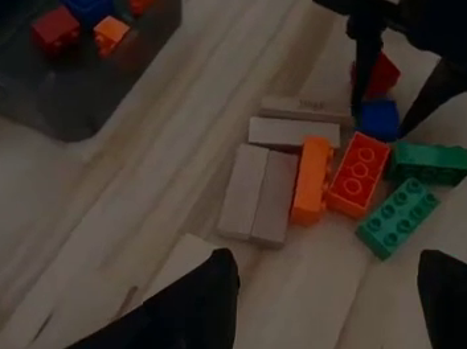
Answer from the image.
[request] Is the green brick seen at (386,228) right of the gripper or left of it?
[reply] It's right for the green brick seen at (386,228).
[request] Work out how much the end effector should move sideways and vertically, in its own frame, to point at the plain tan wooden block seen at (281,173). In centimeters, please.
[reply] You'd move 2.1 cm to the left and 4.0 cm down.
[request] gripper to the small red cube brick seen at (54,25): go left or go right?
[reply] Confirmed: left.
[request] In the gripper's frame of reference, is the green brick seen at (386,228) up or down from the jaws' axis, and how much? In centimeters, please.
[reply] For the arm to point straight at the green brick seen at (386,228), its up/down shift in the gripper frame is 7.5 cm down.
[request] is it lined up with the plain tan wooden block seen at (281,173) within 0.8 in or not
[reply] No.
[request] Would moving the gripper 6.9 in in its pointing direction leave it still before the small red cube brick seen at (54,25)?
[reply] Yes.
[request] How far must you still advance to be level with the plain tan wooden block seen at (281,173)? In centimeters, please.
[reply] That'd be 22.6 cm.
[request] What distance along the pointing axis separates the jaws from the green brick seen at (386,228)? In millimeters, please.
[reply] I'd say 199 mm.
